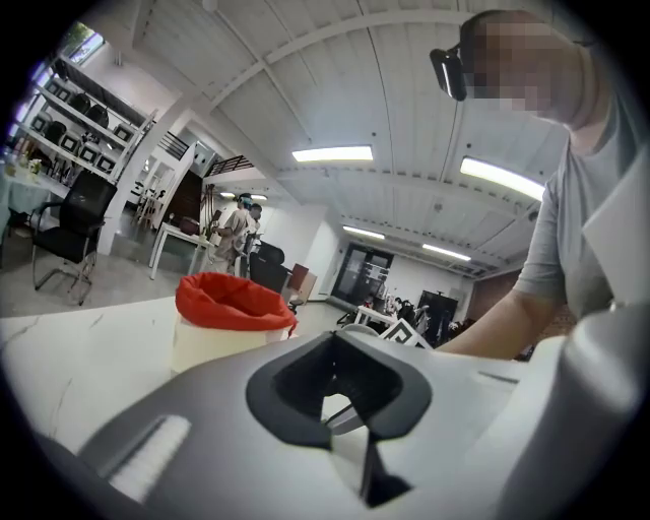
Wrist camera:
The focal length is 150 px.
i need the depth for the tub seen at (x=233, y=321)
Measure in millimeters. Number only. 151
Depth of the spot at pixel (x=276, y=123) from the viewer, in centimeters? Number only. 191.5
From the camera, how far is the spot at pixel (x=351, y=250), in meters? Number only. 5.311
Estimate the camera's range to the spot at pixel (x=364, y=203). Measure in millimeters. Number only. 3477
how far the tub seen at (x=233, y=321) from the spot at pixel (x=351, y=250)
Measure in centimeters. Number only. 524.5
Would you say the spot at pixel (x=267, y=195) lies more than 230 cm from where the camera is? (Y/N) Y
